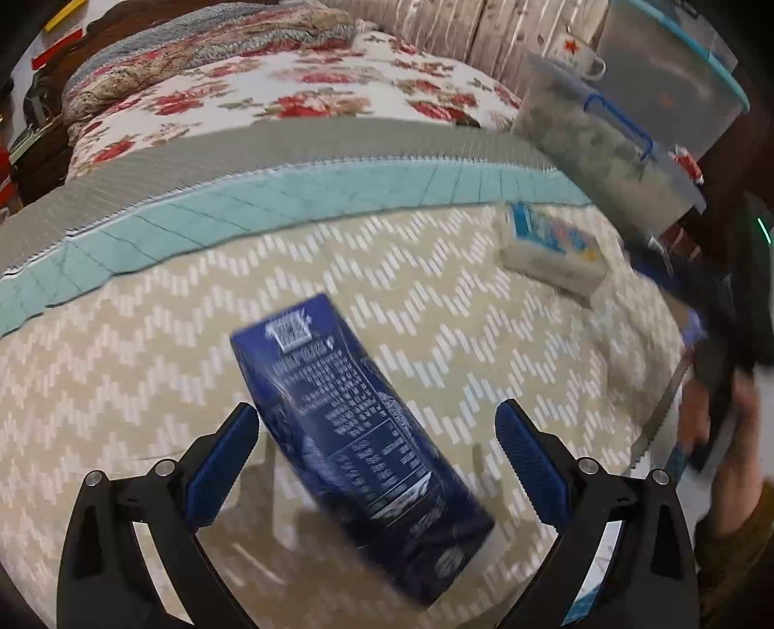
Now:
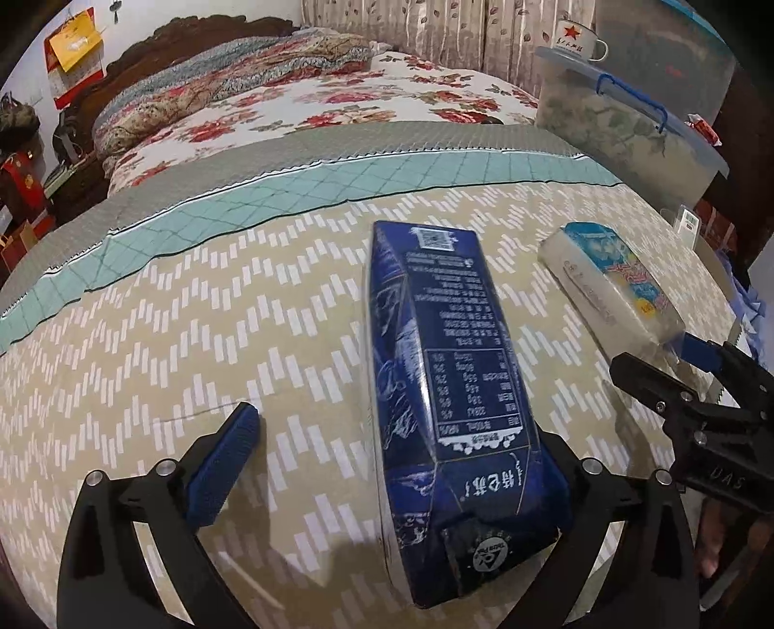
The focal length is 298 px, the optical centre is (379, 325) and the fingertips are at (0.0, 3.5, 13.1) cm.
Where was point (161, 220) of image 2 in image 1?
[121, 225]
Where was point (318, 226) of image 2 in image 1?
[279, 251]
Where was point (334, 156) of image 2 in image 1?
[299, 159]
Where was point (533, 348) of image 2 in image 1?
[477, 395]
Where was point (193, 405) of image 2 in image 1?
[170, 444]
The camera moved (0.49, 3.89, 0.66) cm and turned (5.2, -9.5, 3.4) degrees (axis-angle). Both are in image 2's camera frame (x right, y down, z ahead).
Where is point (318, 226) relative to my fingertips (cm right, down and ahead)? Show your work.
In image 1: (279, 251)
Lens distortion: small
With the camera's turn undone = (279, 251) rotated by (-5.2, 9.5, -3.4) degrees = (330, 286)
Disparity in y = 286 − 226 = 60 px
Pixels from centre = 286 − 325 = -39 px
Depth = (focal length × move down − pixels from centre × move ahead) ÷ disparity = (298 × 3.89 − (-39) × 0.66) ÷ 60 = (1159.22 − (-25.74)) ÷ 60 = 1184.96 ÷ 60 = 19.7 cm
Right of the camera ≈ -4.3 cm
Down from the camera ≈ -7.0 cm
From the fingertips = (right, down, depth) − fingertips = (-4.3, -7.0, 19.7) − (0.0, 3.5, 13.1) = (-4.3, -10.5, 6.6) cm
Between the fingers? no
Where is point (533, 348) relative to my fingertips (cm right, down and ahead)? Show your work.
In image 1: (477, 395)
Lens distortion: significant, but it mostly cancels in the depth
With the camera's turn undone = (477, 395) rotated by (-5.2, 9.5, -3.4) degrees = (544, 423)
Disparity in y = 423 − 348 = 75 px
Pixels from centre = 423 − 325 = 98 px
Depth = (focal length × move down − pixels from centre × move ahead) ÷ disparity = (298 × 3.89 − 98 × 0.66) ÷ 75 = (1159.22 − 64.68) ÷ 75 = 1094.54 ÷ 75 = 14.6 cm
Right of the camera ≈ 8.3 cm
Down from the camera ≈ 1.2 cm
From the fingertips = (right, down, depth) − fingertips = (8.3, 1.2, 14.6) − (0.0, 3.5, 13.1) = (8.3, -2.3, 1.5) cm
Between the fingers? no
